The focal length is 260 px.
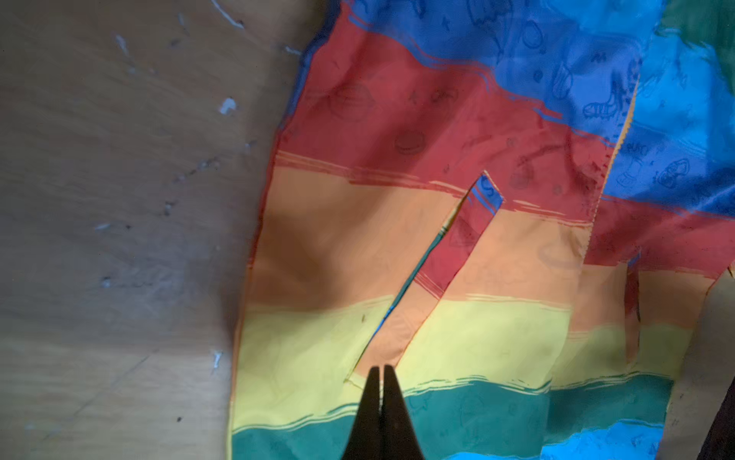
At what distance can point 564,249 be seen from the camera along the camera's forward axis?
167mm

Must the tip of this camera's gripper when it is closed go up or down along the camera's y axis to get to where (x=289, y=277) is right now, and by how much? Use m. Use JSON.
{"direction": "up", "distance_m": 0.030}

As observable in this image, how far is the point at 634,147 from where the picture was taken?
181 millimetres

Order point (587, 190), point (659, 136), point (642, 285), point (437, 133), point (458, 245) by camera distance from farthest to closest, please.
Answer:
point (642, 285) → point (659, 136) → point (587, 190) → point (458, 245) → point (437, 133)

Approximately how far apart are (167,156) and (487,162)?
145mm

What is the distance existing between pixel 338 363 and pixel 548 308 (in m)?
0.142

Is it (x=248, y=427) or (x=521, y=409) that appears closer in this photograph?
(x=248, y=427)

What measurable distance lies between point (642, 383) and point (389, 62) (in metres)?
0.401

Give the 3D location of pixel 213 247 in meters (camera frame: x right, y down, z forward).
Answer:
(-0.066, 0.007, 0.108)

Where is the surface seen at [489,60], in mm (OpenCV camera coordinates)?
(55, -75, 121)

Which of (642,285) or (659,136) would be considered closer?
(659,136)

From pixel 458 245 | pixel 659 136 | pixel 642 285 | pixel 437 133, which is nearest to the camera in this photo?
pixel 437 133

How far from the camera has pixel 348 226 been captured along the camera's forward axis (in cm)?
11.8

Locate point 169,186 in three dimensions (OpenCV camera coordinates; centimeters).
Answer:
(-7.7, -1.6, 9.8)

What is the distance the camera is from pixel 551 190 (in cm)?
15.6

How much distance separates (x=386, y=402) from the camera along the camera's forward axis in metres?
0.073

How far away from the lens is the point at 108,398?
10.4cm

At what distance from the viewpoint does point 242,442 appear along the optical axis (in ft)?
0.407

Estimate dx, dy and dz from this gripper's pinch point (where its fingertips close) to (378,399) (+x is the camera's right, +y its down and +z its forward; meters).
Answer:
(0.002, -0.005, -0.022)

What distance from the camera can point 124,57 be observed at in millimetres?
86

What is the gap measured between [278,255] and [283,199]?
0.024m

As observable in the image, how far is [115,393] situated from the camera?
10.5 cm

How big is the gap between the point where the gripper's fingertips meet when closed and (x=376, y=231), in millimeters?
56

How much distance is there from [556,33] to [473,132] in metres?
0.066

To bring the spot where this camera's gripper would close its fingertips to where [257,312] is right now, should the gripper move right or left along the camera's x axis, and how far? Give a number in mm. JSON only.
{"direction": "left", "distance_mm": 52}

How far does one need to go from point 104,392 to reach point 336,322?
0.095 metres

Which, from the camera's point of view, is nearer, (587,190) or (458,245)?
(458,245)
